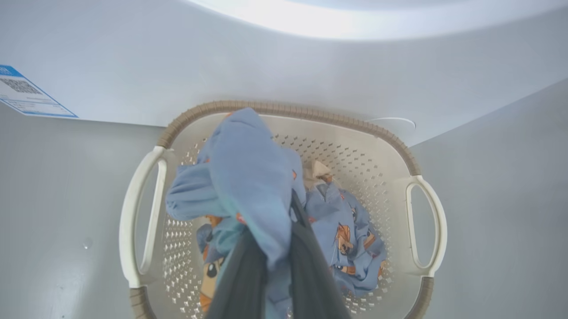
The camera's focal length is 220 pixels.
How far is the spot at 365,160 from where the picture was taken (m)? Answer: 0.291 m
What depth would a depth sensor at the camera report for the spot at 345,161 (m)? Answer: 0.310 m
For this image, is the camera closer to the spot at 150,165 or not, when compared with the cream perforated plastic basket at pixel 288,109? (yes/no) Answer: Yes
How far is the spot at 112,53 from me, looking through this camera (m)? Answer: 0.161 m
Depth to the spot at 238,26, please. I need it in m. Answer: 0.143 m
Tell me the distance from the camera to the spot at 412,105. I need it in m. Answer: 0.247 m
Could you estimate how far the spot at 326,87 is from the camera (m)? Answer: 0.212 m
dist the cream perforated plastic basket at pixel 288,109 to the spot at 238,26 (m)? Answer: 0.104 m
